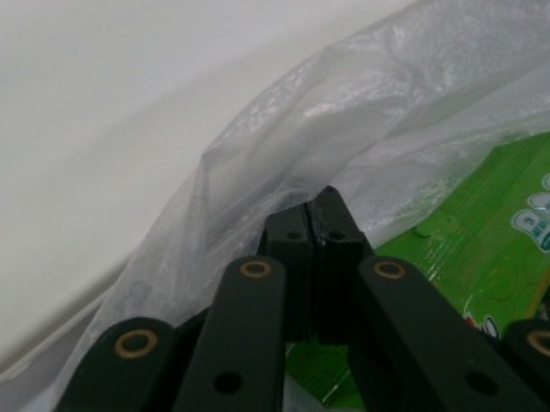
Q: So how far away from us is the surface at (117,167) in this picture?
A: Looks like 111 millimetres.
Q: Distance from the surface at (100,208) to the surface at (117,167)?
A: Looks like 14 millimetres.
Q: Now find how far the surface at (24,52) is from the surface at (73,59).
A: Best guess: 14 millimetres.
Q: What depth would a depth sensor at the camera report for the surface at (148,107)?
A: Estimated at 119 millimetres.
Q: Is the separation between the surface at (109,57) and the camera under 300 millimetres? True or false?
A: true
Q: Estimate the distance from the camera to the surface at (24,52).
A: 115 millimetres.
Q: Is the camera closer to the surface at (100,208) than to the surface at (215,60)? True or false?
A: true
